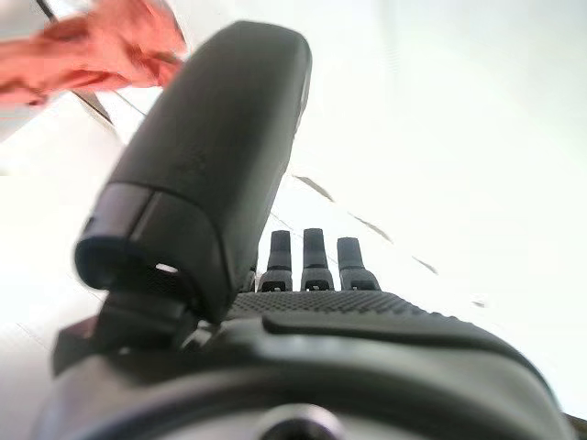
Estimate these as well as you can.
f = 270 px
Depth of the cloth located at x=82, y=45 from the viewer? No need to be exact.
Its depth is about 35 centimetres.
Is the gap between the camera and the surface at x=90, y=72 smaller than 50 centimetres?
Yep
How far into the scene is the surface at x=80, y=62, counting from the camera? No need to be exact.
It's 36 centimetres away.
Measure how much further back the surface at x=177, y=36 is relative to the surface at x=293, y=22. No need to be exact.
The surface at x=177, y=36 sits 9 centimetres further back.
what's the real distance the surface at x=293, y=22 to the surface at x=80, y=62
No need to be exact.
My estimate is 28 centimetres.
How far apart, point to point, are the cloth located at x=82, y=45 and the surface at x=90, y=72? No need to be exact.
About 3 centimetres, straight-line.
